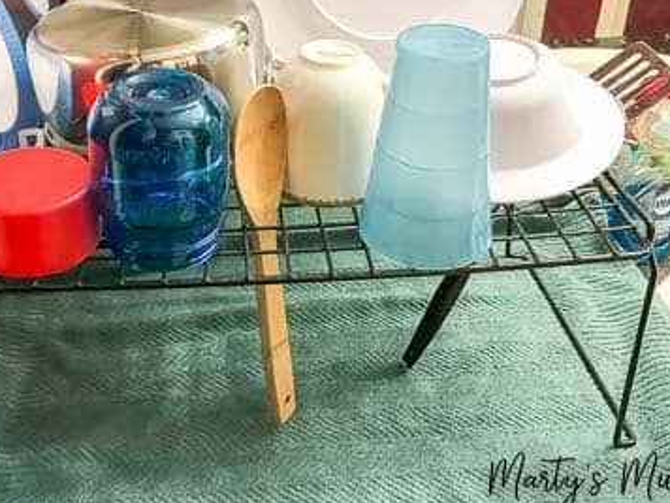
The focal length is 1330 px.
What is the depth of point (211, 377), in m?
1.120
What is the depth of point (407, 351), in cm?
113.2
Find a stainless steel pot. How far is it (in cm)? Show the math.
Position in the image: (143, 44)
Edge pixels: (31, 63), (258, 23)
Size in the image = sqrt((258 - 31)^2 + (63 - 23)^2) = 230 px
Actual size ≈ 17.9 cm
Distance = focal length * actual size / size in the image = 1330 * 17.9 / 230 = 103.5 cm
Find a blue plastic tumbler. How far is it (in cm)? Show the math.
Position in the image: (433, 153)
Edge pixels: (422, 268), (445, 25)
Size in the image = sqrt((445 - 422)^2 + (268 - 25)^2) = 244 px
Actual size ≈ 17.2 cm
Distance = focal length * actual size / size in the image = 1330 * 17.2 / 244 = 93.8 cm
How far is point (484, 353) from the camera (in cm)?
113.9
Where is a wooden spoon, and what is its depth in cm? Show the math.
Position in the image: (262, 215)
Edge pixels: (255, 91), (281, 422)
Size in the image = sqrt((281 - 255)^2 + (422 - 91)^2) = 332 px
Actual size ≈ 25.1 cm
Distance = focal length * actual size / size in the image = 1330 * 25.1 / 332 = 100.6 cm
